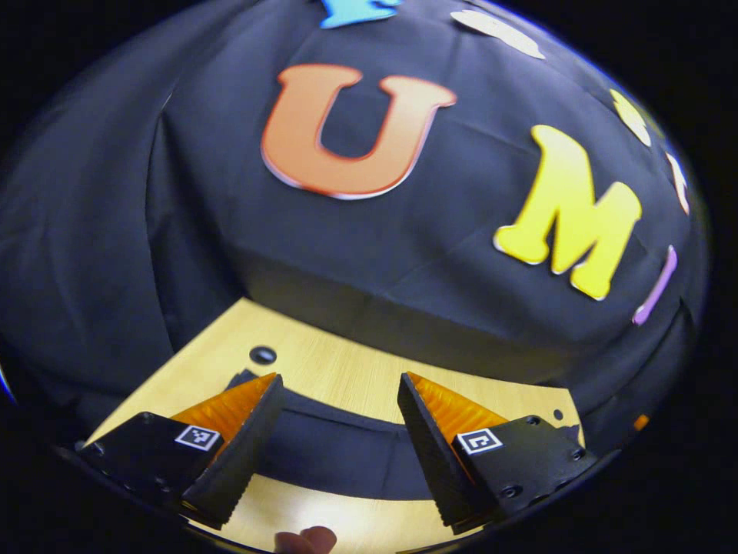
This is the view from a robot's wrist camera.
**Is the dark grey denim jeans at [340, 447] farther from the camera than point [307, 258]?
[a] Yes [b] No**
[b] No

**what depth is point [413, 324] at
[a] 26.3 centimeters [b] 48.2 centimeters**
[b] 48.2 centimeters

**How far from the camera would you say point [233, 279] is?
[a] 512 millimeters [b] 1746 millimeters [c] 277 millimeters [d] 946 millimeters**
[a] 512 millimeters

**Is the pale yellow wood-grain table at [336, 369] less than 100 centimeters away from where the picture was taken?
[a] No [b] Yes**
[b] Yes

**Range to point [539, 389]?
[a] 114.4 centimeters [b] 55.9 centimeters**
[b] 55.9 centimeters

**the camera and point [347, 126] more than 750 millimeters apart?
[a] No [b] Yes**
[a] No

